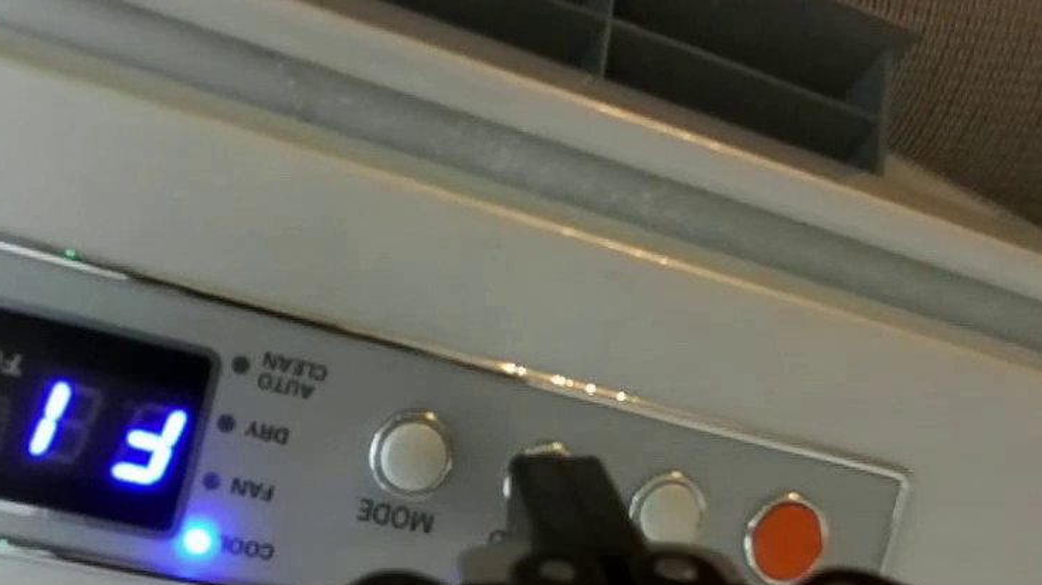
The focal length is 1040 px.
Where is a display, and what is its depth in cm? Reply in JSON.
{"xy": [70, 401], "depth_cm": 16.7}
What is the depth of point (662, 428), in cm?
19.2
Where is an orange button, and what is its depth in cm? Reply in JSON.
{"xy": [788, 529], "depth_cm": 20.2}
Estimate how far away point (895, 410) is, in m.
0.20
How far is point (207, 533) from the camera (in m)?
0.18
